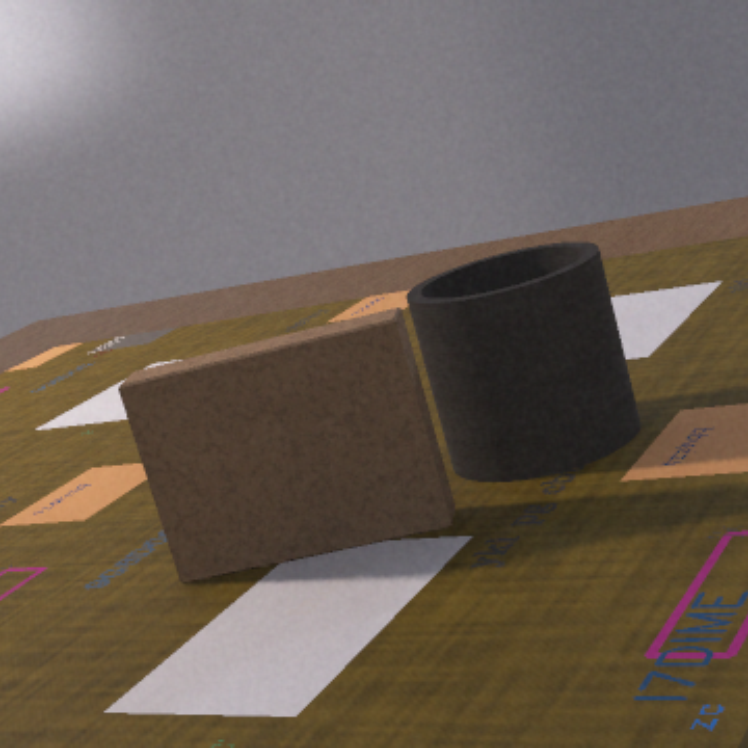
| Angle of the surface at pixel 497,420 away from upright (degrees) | 0 |
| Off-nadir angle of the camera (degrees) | 77 |
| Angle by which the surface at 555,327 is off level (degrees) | 90 |
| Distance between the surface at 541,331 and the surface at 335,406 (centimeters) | 6.8 |
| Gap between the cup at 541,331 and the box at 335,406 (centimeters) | 2.0 |
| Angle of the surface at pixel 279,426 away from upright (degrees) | 0 |
